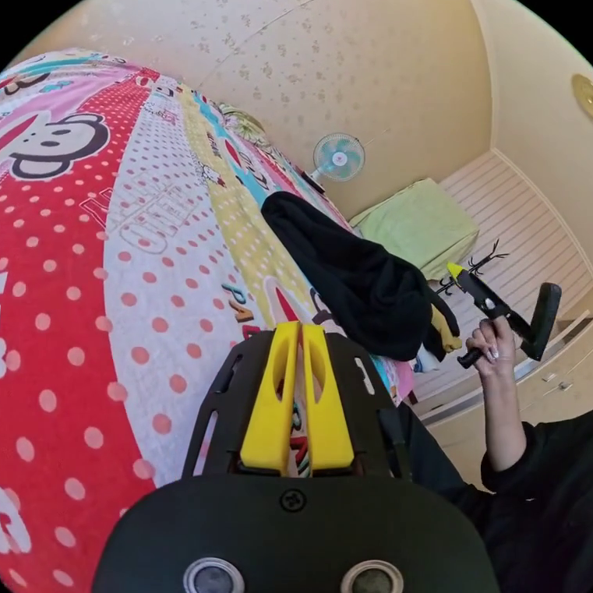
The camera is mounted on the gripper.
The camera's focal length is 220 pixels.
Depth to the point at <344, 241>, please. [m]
0.29 metres, roughly.
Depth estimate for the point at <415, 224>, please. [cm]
Somewhere near 184 centimetres.
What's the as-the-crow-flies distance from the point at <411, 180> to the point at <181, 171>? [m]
2.34 metres or so.
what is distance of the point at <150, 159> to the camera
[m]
Roughly 0.19 metres.
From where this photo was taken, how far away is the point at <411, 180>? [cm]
That's 188 centimetres.
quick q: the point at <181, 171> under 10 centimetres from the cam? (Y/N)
N.
